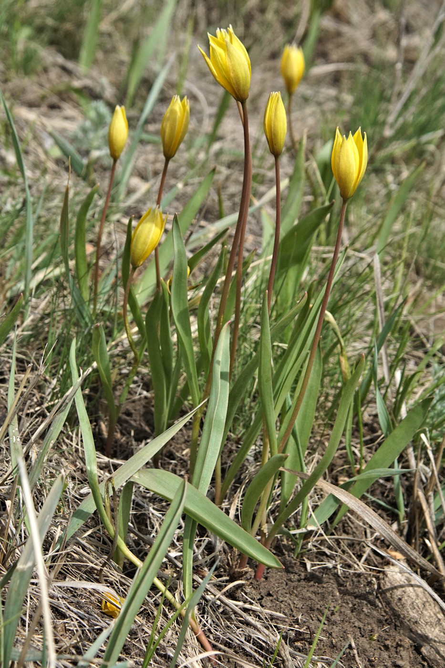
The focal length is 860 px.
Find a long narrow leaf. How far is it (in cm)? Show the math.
Location: (328, 449)
Endpoints: (271, 538), (363, 357)
Span in the image = √((363 - 271)² + (538 - 357)²) = 203 px
Real span ≈ 9.2 cm
Distance = focal length · real span / span in the image = 860 · 9.2 / 203 = 39.0 cm
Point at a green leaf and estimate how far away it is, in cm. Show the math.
Location: (208, 445)
Endpoints: (186, 595), (226, 325)
Span in the image = √((226 - 186)² + (595 - 325)²) = 273 px
Real span ≈ 12.2 cm
Distance = focal length · real span / span in the image = 860 · 12.2 / 273 = 38.4 cm
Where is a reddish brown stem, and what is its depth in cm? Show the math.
Location: (234, 242)
Endpoints: (204, 397), (244, 102)
Span in the image = √((244 - 204)² + (397 - 102)²) = 298 px
Real span ≈ 13.1 cm
Distance = focal length · real span / span in the image = 860 · 13.1 / 298 = 37.8 cm
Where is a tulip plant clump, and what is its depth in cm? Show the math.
Location: (219, 352)
Endpoints: (205, 647), (243, 44)
Span in the image = √((243 - 205)² + (647 - 44)²) = 604 px
Real span ≈ 28.7 cm
Distance = focal length · real span / span in the image = 860 · 28.7 / 604 = 40.9 cm
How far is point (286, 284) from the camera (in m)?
0.511
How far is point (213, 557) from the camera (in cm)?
42.4
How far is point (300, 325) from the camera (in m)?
0.398
